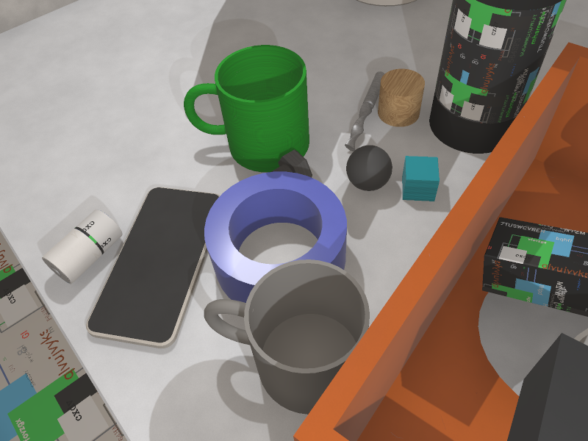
1. Distance of the block near x=420, y=178 from the lens, in cm? Just the number.
46.8
2. distance the ball near x=369, y=167 and the battery near x=82, y=246
Answer in cm. Just the number.
25.8
3. how about the ball near x=369, y=167, is it farther than 20 cm from the camera
Yes
4. What is the distance between the block near x=420, y=178 and pixel x=368, y=62, measured point to point, in cm? Just the number.
21.5
5. i need the depth for the battery near x=82, y=246
Answer in cm. Just the number.
44.4
6. How far off is pixel x=170, y=320 from whoever took this picture, in cm? Just the number.
42.0
7. hey which is further back, pixel x=586, y=92 or pixel x=368, y=62
pixel x=368, y=62
